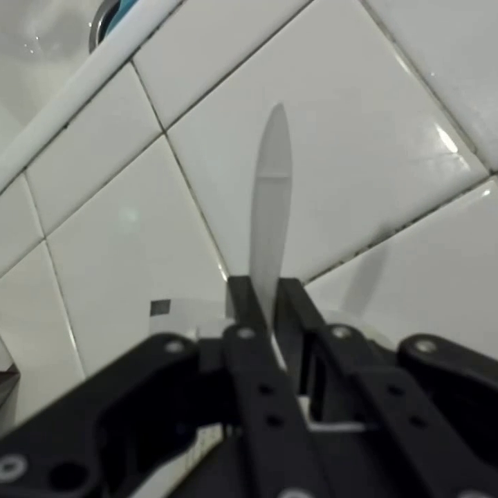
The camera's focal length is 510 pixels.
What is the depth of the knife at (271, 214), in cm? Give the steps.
Actual size ≈ 1.3 cm
Endpoints: (250, 212), (289, 217)
Size in the image = √((289 − 250)² + (217 − 212)²) = 39 px
Distance = focal length × actual size ÷ size in the image = 510 × 1.3 ÷ 39 = 17.0 cm
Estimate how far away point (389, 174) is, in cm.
20.5
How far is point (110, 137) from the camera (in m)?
0.309
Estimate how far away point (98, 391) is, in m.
0.103
